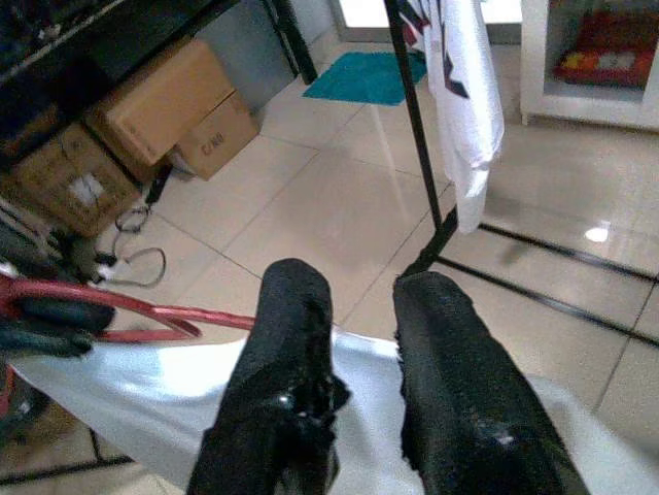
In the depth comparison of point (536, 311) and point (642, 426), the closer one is point (642, 426).
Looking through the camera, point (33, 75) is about 117.4 centimetres away.
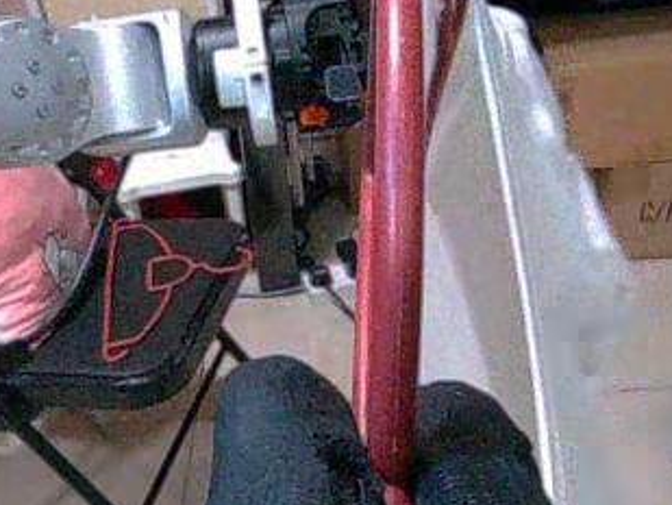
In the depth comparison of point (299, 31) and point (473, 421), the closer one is point (473, 421).
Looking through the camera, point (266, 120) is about 40.1 centimetres away.
